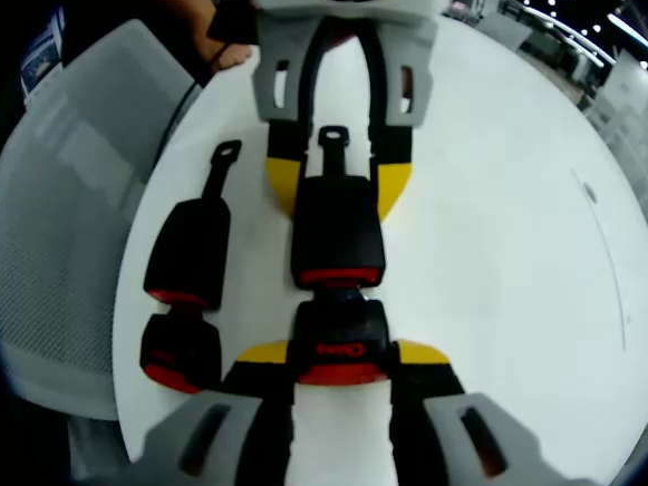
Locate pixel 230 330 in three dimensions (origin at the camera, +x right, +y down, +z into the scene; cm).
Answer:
(-5.9, 5.5, 13.4)

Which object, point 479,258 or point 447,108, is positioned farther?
point 447,108

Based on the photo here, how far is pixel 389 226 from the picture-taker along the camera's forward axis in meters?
0.16

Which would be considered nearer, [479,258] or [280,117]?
[280,117]

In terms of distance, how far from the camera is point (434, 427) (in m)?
0.04

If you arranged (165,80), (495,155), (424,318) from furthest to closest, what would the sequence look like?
(165,80) → (495,155) → (424,318)

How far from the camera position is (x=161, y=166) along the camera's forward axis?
0.20 meters

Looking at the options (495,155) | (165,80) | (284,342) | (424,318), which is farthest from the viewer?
(165,80)

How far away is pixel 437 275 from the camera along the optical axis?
0.477 ft

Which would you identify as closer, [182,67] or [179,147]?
[179,147]

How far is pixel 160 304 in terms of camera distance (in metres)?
0.14

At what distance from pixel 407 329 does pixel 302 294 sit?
68mm

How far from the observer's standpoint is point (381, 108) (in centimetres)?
10.5

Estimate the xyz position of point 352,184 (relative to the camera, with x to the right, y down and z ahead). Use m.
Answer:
(0.018, -0.037, 0.146)

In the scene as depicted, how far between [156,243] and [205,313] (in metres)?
0.06

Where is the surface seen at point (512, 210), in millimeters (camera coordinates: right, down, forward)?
(176, -30, 168)

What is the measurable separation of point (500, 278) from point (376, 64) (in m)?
0.17

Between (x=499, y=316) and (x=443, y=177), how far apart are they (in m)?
0.12

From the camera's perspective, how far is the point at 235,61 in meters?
0.30

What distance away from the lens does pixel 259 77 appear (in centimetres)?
9.6

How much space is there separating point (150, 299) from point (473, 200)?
0.909 ft

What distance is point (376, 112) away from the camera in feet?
0.36

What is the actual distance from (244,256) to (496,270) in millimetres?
186
